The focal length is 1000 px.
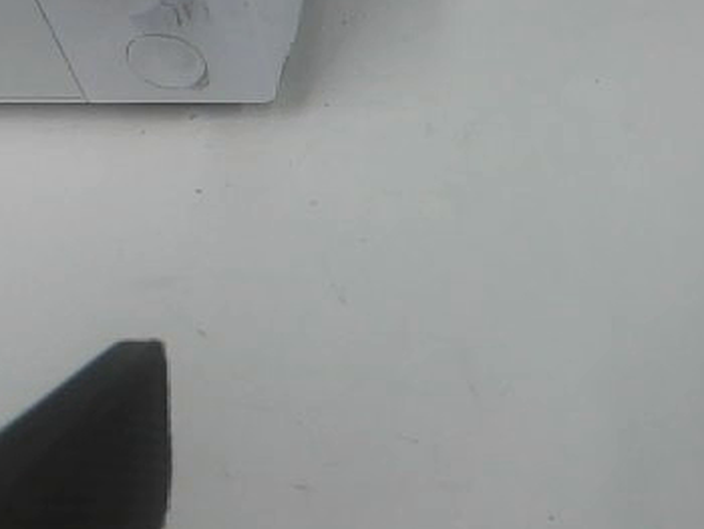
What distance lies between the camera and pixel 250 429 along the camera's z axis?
0.416 metres

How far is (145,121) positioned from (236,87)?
6.0 centimetres

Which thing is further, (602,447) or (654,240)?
(654,240)

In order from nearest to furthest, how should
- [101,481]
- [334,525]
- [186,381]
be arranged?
[101,481] < [334,525] < [186,381]

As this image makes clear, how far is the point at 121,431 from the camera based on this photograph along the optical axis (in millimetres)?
107

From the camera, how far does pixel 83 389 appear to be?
107mm

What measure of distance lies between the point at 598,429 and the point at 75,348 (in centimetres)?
22.0

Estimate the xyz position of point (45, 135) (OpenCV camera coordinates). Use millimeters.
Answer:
(-151, -65, 514)

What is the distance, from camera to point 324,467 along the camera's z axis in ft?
1.323

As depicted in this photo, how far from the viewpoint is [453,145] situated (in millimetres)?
478

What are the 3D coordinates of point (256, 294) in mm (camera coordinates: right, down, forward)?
(-41, 13, 449)

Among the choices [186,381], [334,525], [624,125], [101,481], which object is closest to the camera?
[101,481]

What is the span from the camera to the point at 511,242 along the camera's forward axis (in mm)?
446

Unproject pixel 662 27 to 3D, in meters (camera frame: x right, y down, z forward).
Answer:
(0.162, -0.123, 0.503)

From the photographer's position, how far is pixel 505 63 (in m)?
0.503

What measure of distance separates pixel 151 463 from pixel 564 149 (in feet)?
1.247

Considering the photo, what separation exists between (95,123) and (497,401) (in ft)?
0.816

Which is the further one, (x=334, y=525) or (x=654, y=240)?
(x=654, y=240)

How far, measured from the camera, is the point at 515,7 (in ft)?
1.718

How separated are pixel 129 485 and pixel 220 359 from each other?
326mm

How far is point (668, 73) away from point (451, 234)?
0.144m

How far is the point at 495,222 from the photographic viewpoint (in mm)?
452

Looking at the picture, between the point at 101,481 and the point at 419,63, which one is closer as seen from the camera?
the point at 101,481
